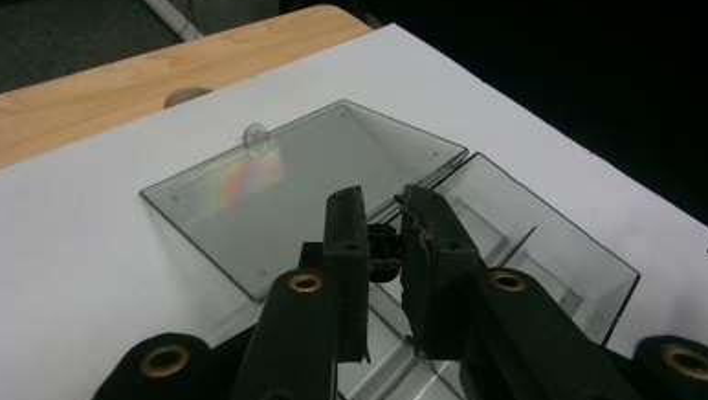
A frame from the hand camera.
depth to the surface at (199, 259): 23.0 cm
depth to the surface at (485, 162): 27.4 cm
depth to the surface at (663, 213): 35.2 cm
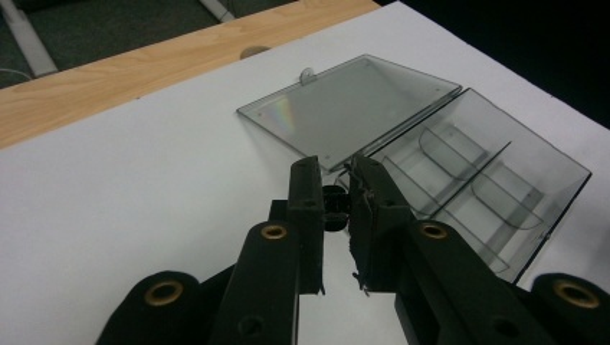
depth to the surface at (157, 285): 6.1 cm
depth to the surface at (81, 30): 133.0 cm
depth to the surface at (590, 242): 26.9 cm
